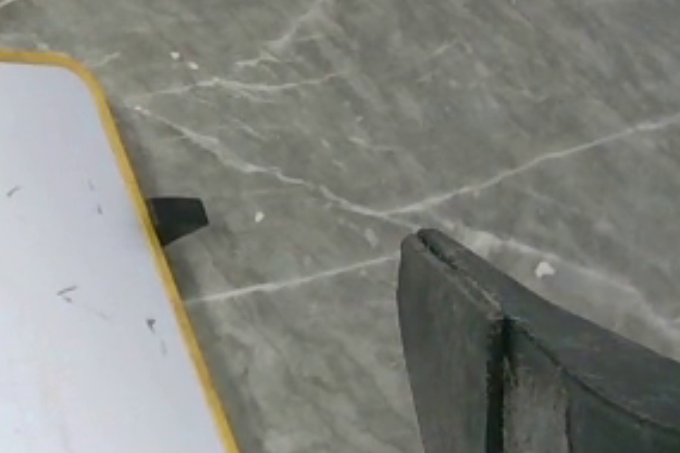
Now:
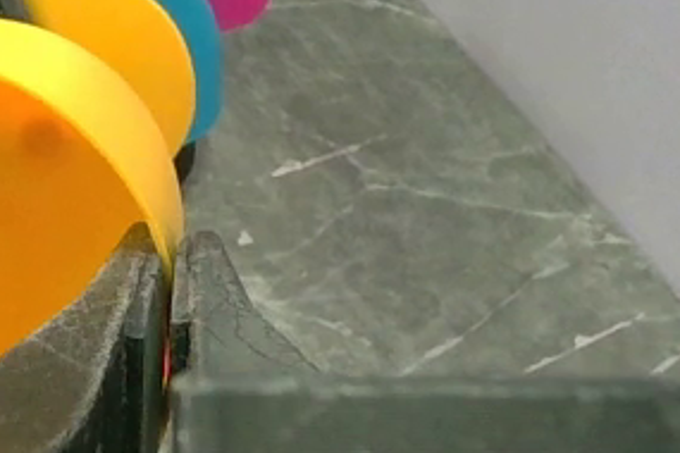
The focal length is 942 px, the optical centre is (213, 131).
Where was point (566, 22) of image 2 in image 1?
out of view
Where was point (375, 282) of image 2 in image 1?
out of view
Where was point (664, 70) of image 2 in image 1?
out of view
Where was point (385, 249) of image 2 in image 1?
out of view
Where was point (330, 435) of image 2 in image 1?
on the gripper
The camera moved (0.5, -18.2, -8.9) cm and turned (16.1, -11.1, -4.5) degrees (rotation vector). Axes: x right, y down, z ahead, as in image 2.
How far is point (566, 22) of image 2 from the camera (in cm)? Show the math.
Match in image 1: out of view, so can't triangulate
Depth ≈ 71.3 cm
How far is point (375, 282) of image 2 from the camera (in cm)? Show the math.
Match in image 1: out of view, so can't triangulate
Depth ≈ 69.1 cm
